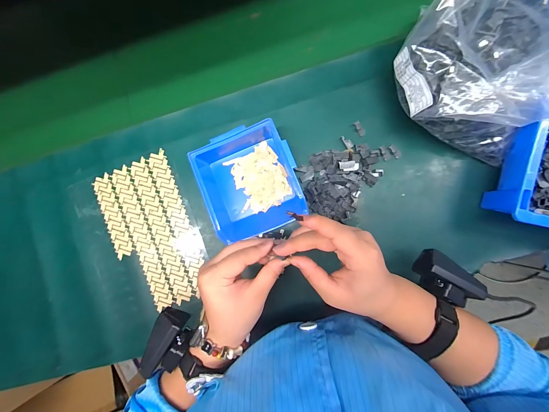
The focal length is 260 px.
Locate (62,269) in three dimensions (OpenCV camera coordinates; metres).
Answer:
(-0.352, 0.106, 0.438)

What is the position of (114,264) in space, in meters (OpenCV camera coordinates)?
(-0.256, 0.094, 0.422)

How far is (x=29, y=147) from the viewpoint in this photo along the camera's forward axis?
44.3cm

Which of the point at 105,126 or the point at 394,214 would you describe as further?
the point at 105,126

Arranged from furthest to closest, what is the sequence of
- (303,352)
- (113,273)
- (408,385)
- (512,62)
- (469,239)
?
(113,273) → (469,239) → (512,62) → (303,352) → (408,385)

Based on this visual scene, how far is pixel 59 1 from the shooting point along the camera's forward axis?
475mm

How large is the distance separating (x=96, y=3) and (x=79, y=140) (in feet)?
0.80

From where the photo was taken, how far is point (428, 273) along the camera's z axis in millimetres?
289

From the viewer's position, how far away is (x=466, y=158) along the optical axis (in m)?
0.38

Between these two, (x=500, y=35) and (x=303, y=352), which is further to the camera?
(x=500, y=35)

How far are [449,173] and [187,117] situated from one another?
399mm

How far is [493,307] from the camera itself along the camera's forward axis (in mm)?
1015

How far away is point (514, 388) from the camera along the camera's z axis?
250 mm

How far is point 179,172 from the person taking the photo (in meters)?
0.41

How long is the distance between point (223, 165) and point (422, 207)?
0.30m

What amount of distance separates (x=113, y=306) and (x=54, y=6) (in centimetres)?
54.7

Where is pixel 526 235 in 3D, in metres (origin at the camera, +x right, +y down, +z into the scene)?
(0.350, 0.040, 0.365)

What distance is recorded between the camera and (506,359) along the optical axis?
0.855ft

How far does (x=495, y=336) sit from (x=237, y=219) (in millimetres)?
333

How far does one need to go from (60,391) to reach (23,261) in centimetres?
69.3

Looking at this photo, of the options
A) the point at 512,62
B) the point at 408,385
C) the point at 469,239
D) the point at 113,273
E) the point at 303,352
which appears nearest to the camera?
the point at 408,385

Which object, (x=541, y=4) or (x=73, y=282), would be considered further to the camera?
(x=73, y=282)

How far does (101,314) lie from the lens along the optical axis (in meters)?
0.43
